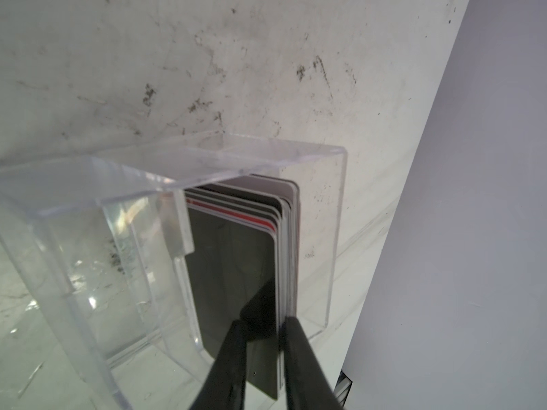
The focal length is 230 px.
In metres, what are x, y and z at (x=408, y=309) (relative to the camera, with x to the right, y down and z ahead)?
(0.229, 0.166, 0.410)

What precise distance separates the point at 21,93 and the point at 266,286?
4.05 inches

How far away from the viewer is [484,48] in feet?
1.09

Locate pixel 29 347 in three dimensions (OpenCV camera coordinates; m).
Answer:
(-0.106, 0.058, 0.096)

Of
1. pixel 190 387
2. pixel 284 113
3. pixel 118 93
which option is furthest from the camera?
pixel 190 387

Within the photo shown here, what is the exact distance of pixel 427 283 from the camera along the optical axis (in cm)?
39.0

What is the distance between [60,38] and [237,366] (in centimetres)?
11.7

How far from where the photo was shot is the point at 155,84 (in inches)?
3.80

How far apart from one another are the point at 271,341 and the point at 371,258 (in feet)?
0.98

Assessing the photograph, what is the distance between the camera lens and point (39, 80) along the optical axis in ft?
0.24

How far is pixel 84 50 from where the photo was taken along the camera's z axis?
7.9 centimetres

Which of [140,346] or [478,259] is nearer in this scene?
[140,346]

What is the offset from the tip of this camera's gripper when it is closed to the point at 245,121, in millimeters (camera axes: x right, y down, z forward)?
(-12, -94, 37)

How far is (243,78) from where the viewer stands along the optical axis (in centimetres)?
12.3

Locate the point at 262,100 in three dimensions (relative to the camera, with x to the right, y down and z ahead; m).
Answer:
(-0.007, -0.058, 0.135)

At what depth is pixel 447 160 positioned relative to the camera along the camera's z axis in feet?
1.20

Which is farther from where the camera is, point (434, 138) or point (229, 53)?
point (434, 138)

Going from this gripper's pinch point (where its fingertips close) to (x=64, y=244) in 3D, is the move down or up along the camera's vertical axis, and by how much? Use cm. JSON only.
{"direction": "up", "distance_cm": 3.3}

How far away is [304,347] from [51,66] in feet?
0.41

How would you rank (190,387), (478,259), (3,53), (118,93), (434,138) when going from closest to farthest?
1. (3,53)
2. (118,93)
3. (190,387)
4. (478,259)
5. (434,138)

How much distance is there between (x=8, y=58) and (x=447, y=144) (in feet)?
1.51

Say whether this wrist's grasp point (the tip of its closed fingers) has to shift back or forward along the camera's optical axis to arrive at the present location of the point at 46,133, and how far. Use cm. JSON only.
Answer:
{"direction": "back", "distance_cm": 1.8}

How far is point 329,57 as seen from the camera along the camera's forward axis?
0.527 ft

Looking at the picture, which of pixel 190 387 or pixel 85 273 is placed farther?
pixel 190 387

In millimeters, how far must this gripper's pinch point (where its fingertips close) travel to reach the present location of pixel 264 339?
6

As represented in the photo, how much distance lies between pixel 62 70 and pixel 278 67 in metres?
0.10

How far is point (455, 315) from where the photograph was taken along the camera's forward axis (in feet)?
1.21
